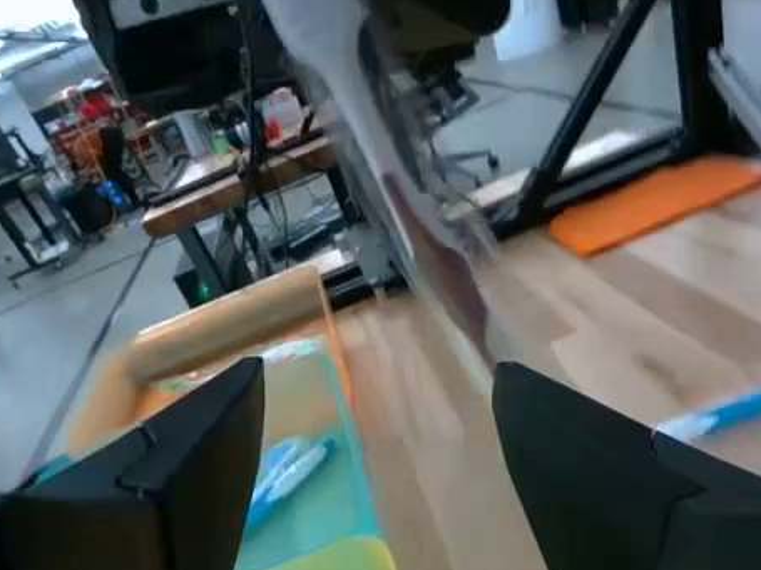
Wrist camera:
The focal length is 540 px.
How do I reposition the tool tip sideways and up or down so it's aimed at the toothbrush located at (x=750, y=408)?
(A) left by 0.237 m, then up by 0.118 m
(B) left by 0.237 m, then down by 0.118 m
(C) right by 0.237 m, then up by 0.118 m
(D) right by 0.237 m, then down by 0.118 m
D
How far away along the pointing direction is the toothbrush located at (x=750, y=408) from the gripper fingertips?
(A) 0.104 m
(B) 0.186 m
B
